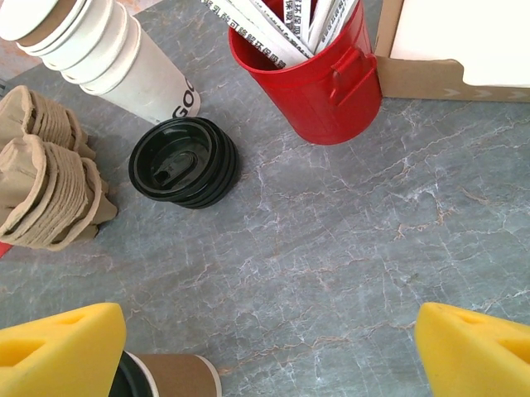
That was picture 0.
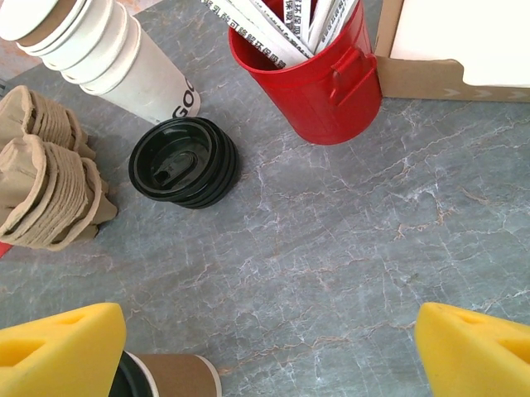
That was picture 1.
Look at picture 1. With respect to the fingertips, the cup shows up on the left side of the frame.
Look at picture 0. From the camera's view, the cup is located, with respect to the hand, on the left.
